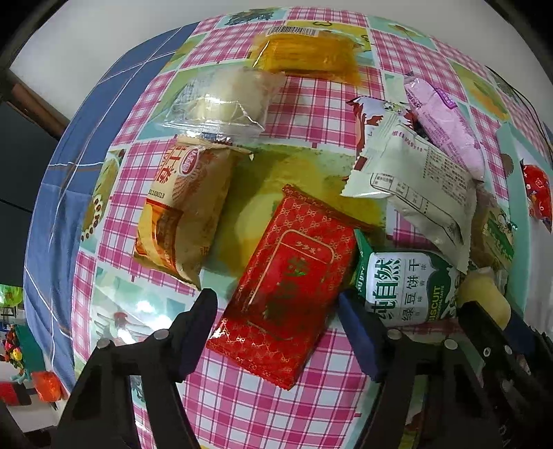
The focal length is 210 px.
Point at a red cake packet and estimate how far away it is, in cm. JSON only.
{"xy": [269, 328], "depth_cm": 11.0}
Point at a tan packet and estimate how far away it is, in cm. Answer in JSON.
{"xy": [179, 217], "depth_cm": 11.0}
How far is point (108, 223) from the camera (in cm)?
15.7
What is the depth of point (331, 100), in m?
0.151
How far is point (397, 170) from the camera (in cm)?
8.5
